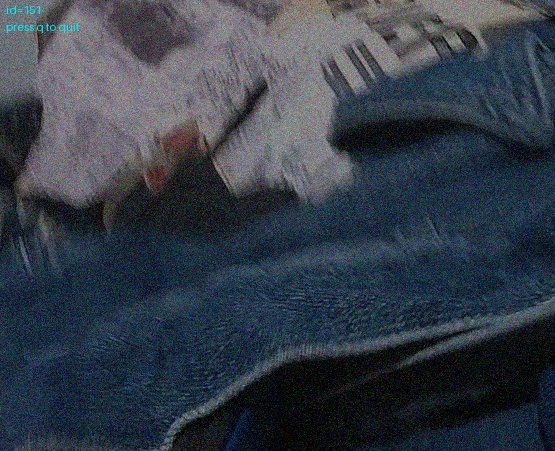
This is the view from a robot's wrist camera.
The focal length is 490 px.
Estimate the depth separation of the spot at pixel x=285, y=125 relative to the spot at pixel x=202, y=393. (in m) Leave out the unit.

0.181

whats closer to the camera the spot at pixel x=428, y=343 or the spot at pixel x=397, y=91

spot at pixel x=428, y=343

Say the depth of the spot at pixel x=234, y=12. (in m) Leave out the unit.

0.464

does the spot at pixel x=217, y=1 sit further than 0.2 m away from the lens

yep

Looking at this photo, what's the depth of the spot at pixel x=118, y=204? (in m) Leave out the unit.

0.324

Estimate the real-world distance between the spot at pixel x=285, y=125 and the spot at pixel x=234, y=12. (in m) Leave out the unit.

0.248

